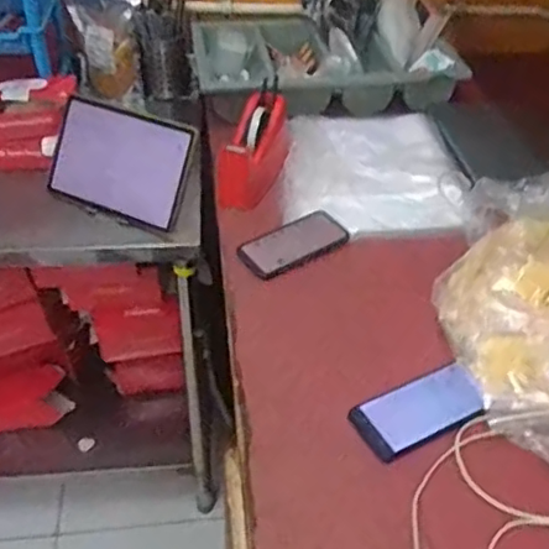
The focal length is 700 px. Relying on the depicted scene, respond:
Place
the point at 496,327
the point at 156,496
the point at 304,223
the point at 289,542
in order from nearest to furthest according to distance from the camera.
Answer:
the point at 289,542, the point at 496,327, the point at 304,223, the point at 156,496

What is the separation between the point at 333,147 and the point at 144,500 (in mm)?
842

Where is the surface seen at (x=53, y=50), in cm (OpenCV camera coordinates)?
(-42.5, -43.4, 135.0)

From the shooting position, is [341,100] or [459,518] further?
[341,100]

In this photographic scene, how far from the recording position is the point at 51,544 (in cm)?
153.2

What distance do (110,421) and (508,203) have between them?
1.150 m

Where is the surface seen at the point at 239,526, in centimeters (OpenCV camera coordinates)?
(-3.3, 24.1, 68.7)

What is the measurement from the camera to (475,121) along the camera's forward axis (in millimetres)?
1262

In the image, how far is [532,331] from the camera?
0.803 metres

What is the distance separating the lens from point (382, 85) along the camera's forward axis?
1289 millimetres

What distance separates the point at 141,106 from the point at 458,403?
3.152ft

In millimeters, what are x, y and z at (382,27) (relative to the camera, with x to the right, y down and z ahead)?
(213, -485, 1353)

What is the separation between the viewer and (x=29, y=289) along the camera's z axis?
131.3 centimetres

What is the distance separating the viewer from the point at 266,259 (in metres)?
0.988

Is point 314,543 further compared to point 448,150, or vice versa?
point 448,150

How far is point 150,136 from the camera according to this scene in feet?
3.605

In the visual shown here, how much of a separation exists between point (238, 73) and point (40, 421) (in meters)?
0.897

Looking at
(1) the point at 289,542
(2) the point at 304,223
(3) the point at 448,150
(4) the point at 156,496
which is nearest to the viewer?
(1) the point at 289,542

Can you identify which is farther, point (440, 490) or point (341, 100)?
point (341, 100)

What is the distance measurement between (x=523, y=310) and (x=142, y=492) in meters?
0.981

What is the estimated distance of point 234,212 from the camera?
109.3 cm

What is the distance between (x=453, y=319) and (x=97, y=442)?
1.073 metres

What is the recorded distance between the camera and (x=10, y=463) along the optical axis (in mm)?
1638
